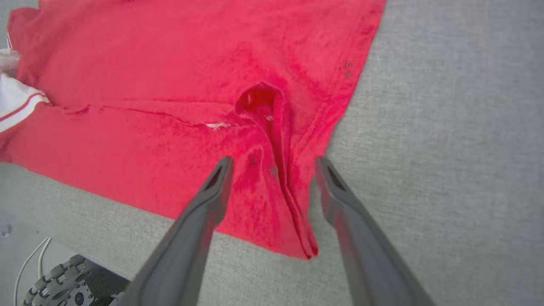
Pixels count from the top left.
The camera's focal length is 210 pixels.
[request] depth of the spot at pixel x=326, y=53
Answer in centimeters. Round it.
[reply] about 16 cm
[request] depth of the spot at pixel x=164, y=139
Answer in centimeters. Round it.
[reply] about 17 cm
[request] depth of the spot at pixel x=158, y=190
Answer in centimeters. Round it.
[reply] about 17 cm
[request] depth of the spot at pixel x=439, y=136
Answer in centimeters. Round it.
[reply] about 13 cm
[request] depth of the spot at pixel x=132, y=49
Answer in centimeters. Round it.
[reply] about 20 cm
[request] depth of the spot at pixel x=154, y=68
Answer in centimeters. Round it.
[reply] about 19 cm
